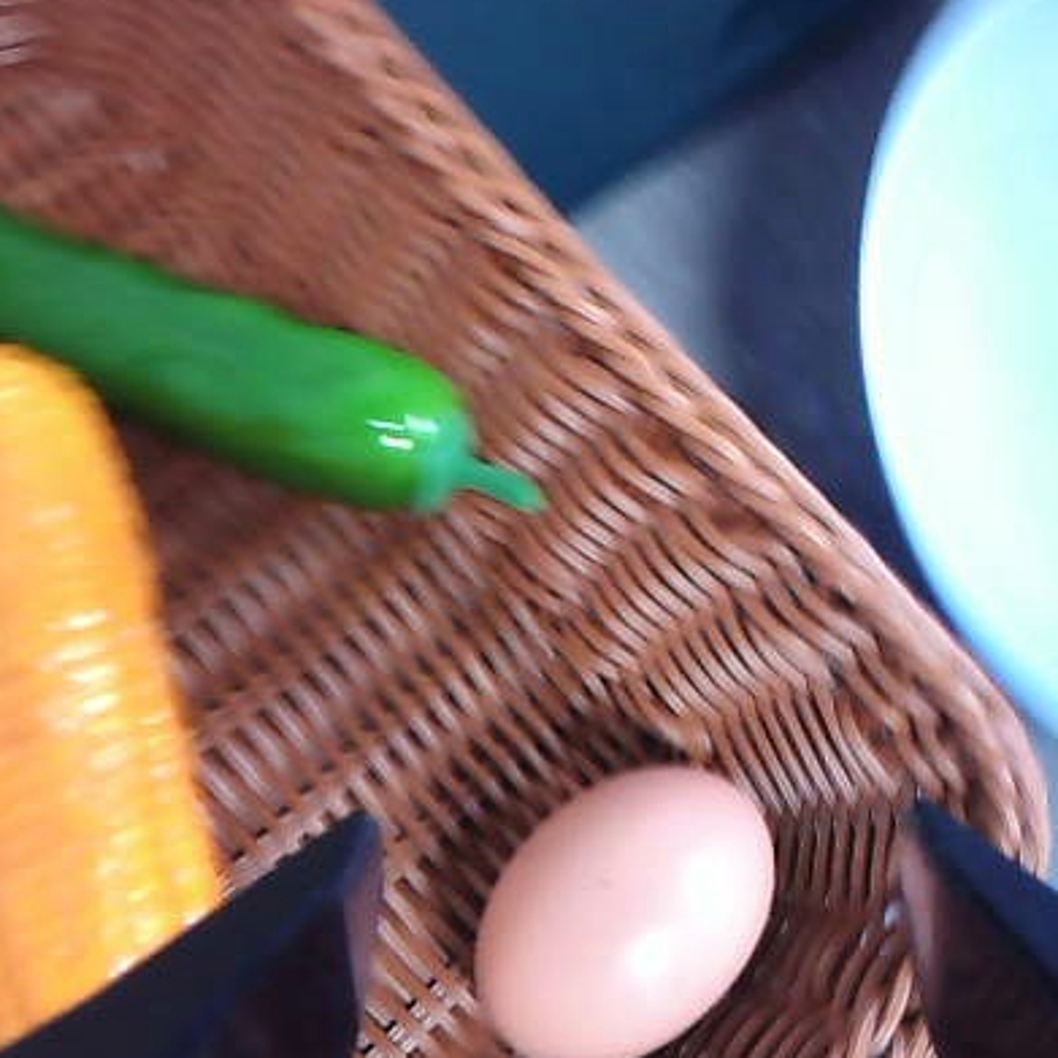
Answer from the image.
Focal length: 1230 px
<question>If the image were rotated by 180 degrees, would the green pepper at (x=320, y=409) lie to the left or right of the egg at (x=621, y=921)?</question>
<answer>Right.</answer>
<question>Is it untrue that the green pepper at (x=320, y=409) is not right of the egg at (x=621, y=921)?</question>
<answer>No.</answer>
